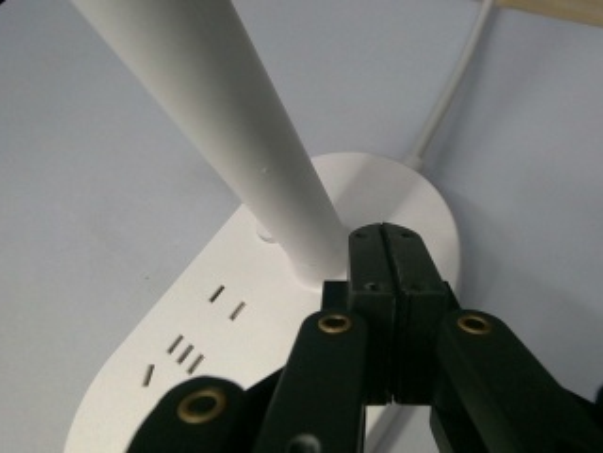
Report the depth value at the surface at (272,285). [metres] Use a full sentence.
The camera is separated from the surface at (272,285) by 0.159 metres.

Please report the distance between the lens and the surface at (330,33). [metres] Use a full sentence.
In this image, the depth of the surface at (330,33) is roughly 0.265 metres.

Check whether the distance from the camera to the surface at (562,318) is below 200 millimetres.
yes

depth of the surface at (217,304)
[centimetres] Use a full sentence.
The surface at (217,304) is at a depth of 16.3 centimetres.

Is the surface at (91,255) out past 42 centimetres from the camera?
no

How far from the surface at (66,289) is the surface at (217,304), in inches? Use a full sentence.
The distance of the surface at (217,304) from the surface at (66,289) is about 4.7 inches.

